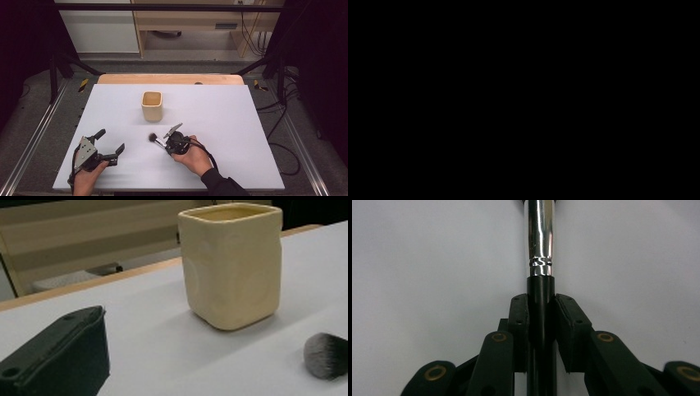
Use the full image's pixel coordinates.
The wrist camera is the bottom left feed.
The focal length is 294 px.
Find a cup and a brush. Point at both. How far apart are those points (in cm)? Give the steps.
Cup: at (232, 264), depth ≈ 25.6 cm
Brush: at (332, 354), depth ≈ 21.9 cm
Difference in the image plane ≈ 10.2 cm
Depth difference = 25.6 - 21.9 = 3.7 cm
Total distance = √(difference in the image plane² + depth difference²) = √(10.2² + 3.7²) = 10.9 cm
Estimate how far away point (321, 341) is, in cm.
22.4
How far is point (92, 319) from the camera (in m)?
0.085
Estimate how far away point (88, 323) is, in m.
0.082
